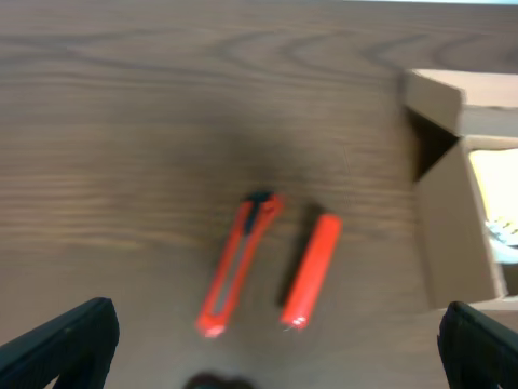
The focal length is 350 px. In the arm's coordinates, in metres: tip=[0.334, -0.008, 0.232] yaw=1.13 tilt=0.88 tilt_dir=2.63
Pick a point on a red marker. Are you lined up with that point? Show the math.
Red marker: at (299, 307)
Spot straight below the gripper: (253, 343)
Error right in the image ≈ 0.038 m
Error up in the image ≈ 0.029 m
Image right, in the arm's axes = (cos(yaw), sin(yaw)) = (cos(1.13), sin(1.13)) = (0.427, 0.904)
Image up, in the arm's axes = (-sin(yaw), cos(yaw)) = (-0.904, 0.427)
Move = error right * image right + error up * image up = 0.038 * (0.427, 0.904) + 0.029 * (-0.904, 0.427) = (-0.010, 0.047) m
Target = tip + move = (0.334, -0.008) + (-0.010, 0.047) = (0.324, 0.039) m
Length of the move = sqrt((-0.010)^2 + 0.047^2) = 0.048 m
Lined up (within 0.02 m)? 0.048 >= 0.02, so no
